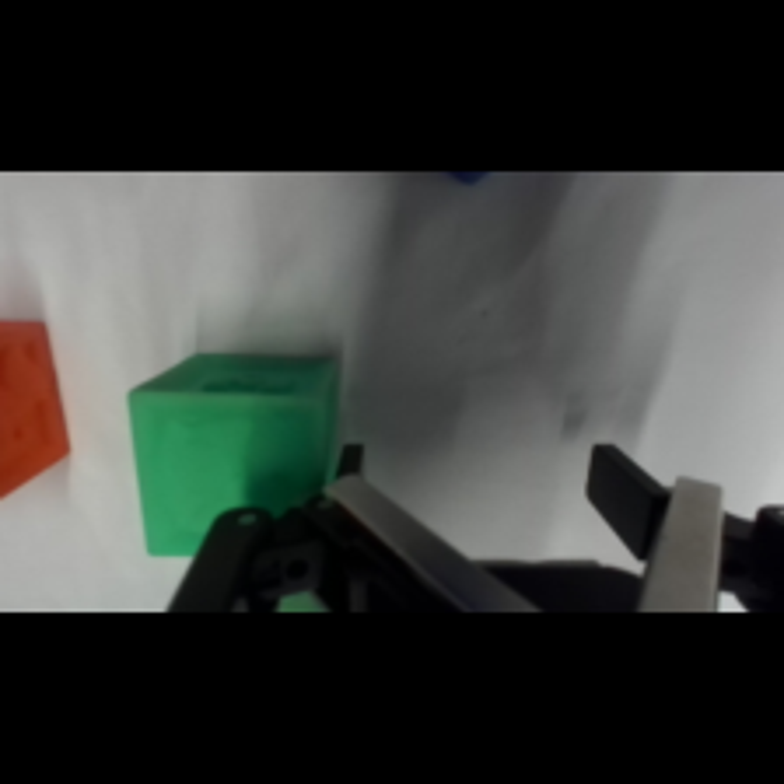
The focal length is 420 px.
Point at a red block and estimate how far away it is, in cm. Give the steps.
Position in the image: (33, 435)
Edges: (34, 477), (35, 323)
Size in the image = √((35 - 34)² + (477 - 323)²) = 154 px
True size ≈ 5.6 cm
Distance = focal length × true size / size in the image = 420 × 5.6 / 154 = 15.3 cm
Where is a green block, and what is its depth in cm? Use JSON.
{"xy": [215, 435], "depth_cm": 11.7}
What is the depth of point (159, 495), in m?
0.121
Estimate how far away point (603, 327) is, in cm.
17.4
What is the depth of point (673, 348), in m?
0.179
